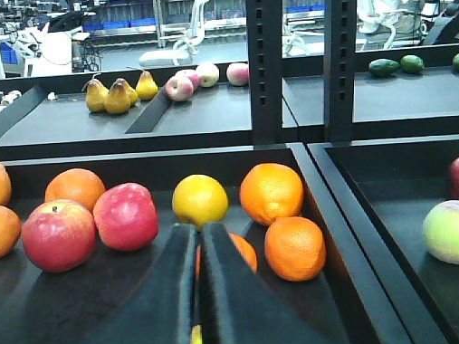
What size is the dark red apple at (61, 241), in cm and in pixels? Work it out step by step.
Physical size ≈ 9.3 cm
Endpoints: (48, 202), (70, 268)
Apparent size = √((70 - 48)² + (268 - 202)²) = 70 px
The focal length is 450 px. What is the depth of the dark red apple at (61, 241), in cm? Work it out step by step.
Distance from the camera = focal length × physical size / apparent size = 450 × 9.3 / 70 = 59.8 cm
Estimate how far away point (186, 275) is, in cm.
8.9
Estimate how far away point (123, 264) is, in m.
0.611
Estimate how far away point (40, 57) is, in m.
3.358
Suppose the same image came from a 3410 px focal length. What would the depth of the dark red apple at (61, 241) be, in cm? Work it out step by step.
Distance from the camera = focal length × physical size / apparent size = 3410 × 9.3 / 70 = 453.0 cm
